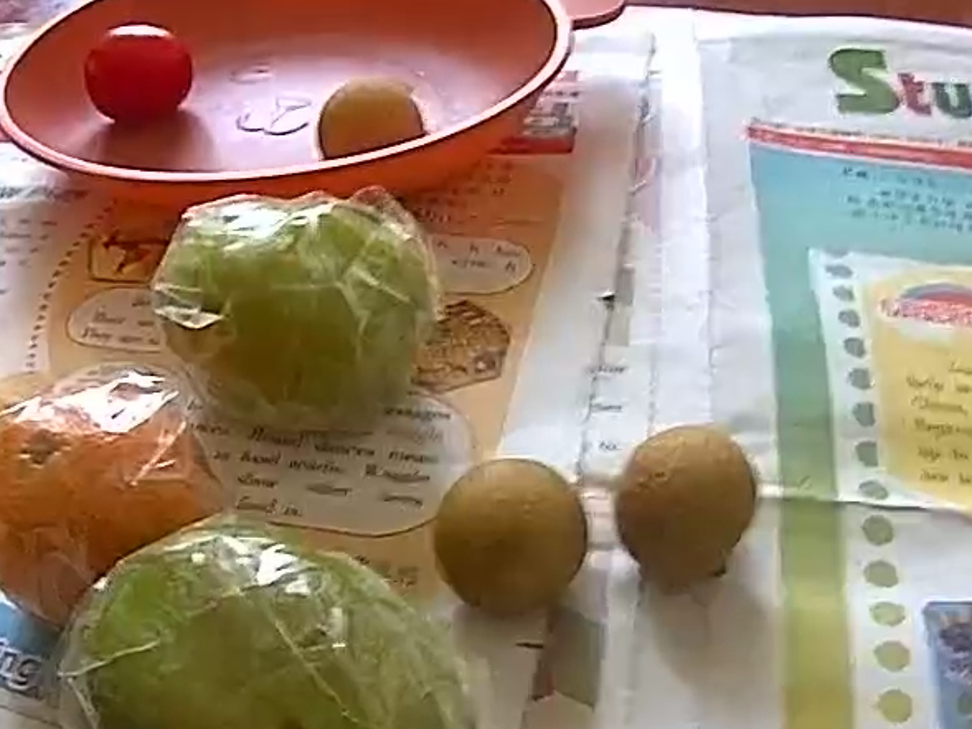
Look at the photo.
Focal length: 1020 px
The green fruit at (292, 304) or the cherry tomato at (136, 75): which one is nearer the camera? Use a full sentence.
In this photo, of the green fruit at (292, 304) and the cherry tomato at (136, 75), the one closer to the camera is the green fruit.

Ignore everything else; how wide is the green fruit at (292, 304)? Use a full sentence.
The real-world width of the green fruit at (292, 304) is close to 1.8 in.

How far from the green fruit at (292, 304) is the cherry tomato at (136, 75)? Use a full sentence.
The distance from the cherry tomato at (136, 75) to the green fruit at (292, 304) is 5.3 in.

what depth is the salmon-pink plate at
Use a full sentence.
From the viewpoint of this photo, the salmon-pink plate is 11.4 in away.

